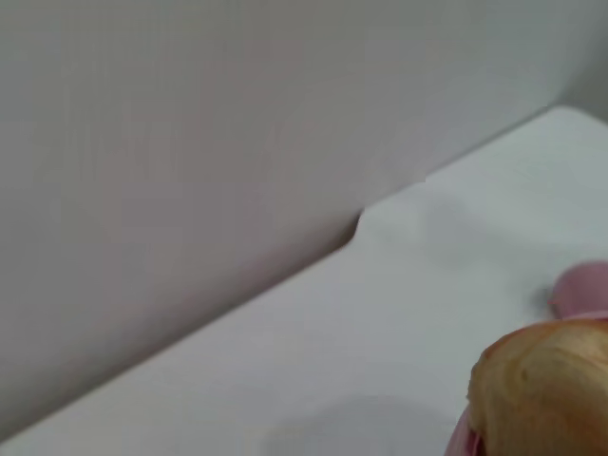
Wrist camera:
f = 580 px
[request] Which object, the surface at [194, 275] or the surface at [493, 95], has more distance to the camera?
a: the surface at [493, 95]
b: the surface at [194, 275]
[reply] a
